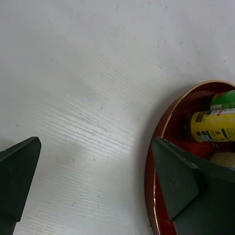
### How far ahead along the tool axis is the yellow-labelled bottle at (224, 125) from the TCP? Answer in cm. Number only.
5.4

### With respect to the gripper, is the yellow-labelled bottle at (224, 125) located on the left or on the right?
right

